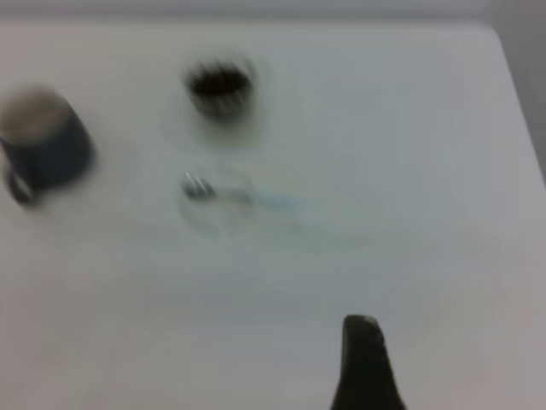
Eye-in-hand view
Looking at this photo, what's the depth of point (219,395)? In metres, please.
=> 0.471 m
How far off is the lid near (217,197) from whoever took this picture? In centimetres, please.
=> 59.2 cm
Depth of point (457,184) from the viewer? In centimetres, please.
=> 59.1 cm
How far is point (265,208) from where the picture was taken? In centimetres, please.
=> 58.1 cm
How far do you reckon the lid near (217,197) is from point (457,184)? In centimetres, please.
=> 27.2 cm
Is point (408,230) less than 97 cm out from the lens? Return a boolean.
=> true
